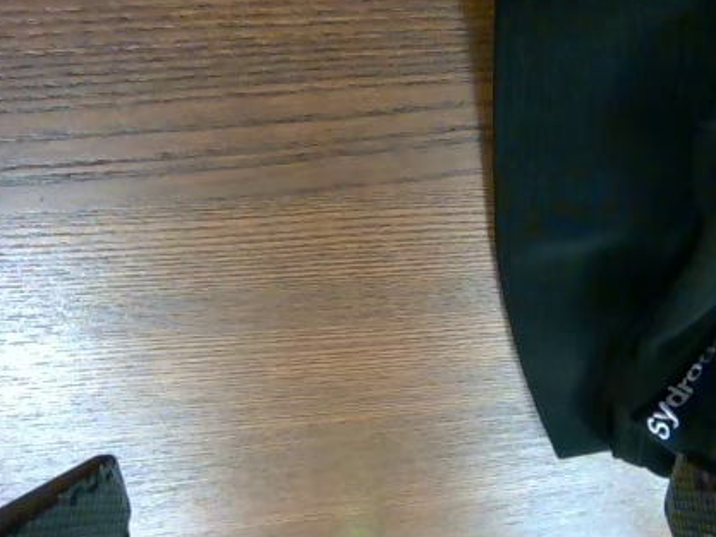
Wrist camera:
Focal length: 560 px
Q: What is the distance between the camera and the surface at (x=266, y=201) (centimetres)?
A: 16.6 centimetres
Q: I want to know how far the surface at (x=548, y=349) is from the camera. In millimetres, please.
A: 201 millimetres
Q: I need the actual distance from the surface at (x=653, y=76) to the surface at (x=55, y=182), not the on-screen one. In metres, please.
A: 0.162 metres
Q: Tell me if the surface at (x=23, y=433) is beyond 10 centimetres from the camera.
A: Yes
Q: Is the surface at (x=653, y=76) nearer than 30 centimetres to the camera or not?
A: Yes
